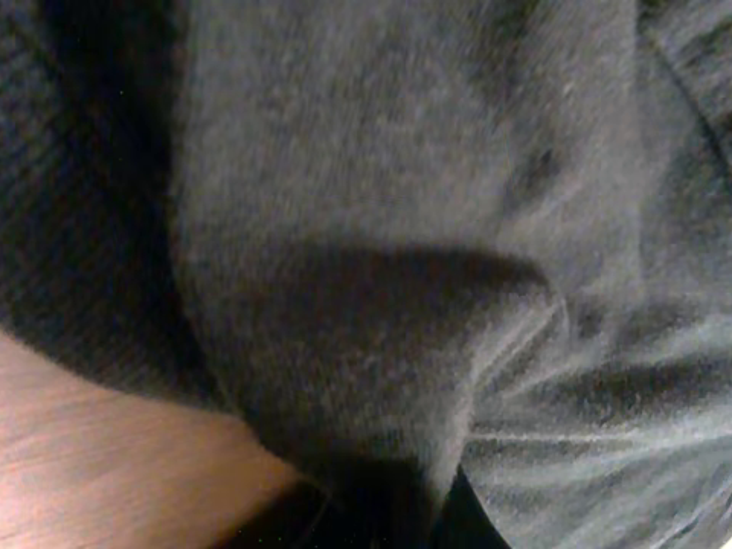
Depth order question: does the point at (522, 304) come after the point at (292, 115) going away from the camera? -> yes
Distance of the point at (166, 528) from camera < 0.045 meters? -> no
What's the depth to the point at (635, 150)? -> I'd estimate 0.107 meters.
What's the distance to the point at (435, 308) from the camera position? -> That's 0.088 meters.
In terms of distance from the camera, does the point at (487, 473) exceed the point at (514, 174)? -> yes
Give the 3D distance separating the point at (435, 308) and the point at (514, 174). -> approx 0.030 meters
